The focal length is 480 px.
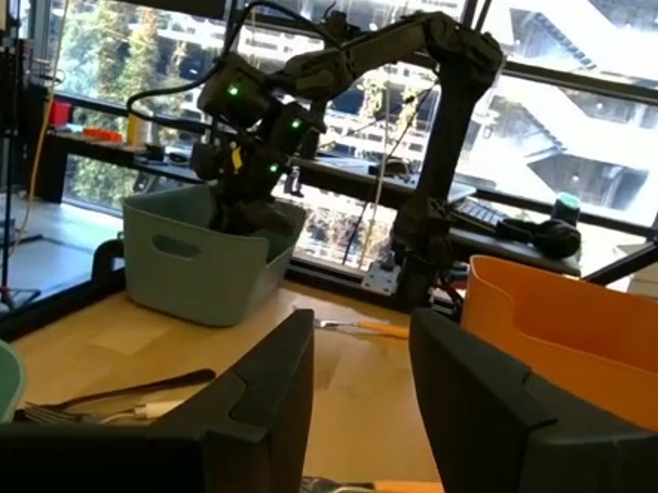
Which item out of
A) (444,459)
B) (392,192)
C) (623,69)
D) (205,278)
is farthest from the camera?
(623,69)

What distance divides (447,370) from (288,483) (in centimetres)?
3.2

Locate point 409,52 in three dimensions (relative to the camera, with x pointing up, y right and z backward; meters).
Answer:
(0.250, 0.103, -0.621)

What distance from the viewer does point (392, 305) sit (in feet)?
2.475

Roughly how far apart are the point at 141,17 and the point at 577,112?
280.3cm

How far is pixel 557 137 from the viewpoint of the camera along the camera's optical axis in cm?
291.5

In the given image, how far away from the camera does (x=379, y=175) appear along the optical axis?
1257 mm

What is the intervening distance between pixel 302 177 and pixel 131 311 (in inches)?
33.33

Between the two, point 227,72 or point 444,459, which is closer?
point 444,459

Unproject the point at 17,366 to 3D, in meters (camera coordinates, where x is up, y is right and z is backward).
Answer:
(-0.055, -0.143, -0.216)

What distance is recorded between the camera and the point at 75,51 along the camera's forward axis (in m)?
3.200

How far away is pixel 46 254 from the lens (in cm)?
281.6

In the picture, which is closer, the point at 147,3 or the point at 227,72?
the point at 227,72

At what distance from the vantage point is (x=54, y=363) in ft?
1.378

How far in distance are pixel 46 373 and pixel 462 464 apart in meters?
0.425

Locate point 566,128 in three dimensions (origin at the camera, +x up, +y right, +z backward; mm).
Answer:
(706, 1419, -2897)

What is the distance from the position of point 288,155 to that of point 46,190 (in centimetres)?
336.1

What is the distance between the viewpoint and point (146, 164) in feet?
6.813

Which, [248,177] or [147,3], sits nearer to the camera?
[248,177]

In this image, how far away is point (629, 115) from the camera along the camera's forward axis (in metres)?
2.830

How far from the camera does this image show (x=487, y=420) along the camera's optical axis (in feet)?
0.228

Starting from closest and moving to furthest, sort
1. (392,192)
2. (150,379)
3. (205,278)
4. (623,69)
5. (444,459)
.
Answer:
(444,459) → (150,379) → (205,278) → (392,192) → (623,69)

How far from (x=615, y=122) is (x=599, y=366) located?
2836 mm
